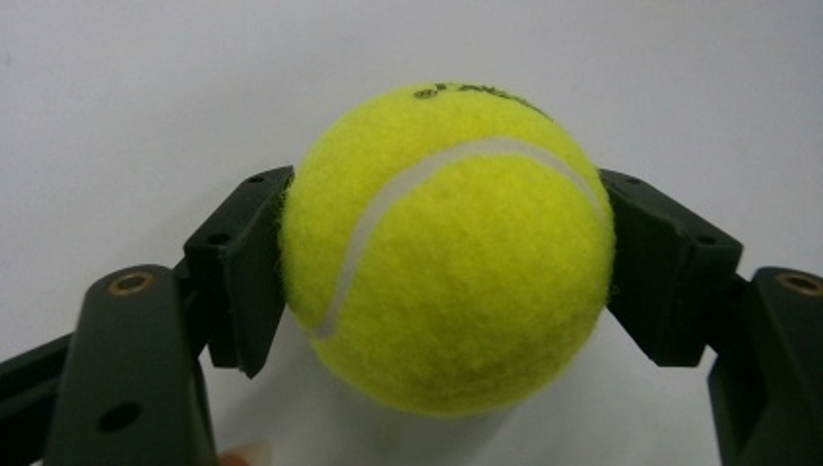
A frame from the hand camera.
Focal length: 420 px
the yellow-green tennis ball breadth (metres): 0.064
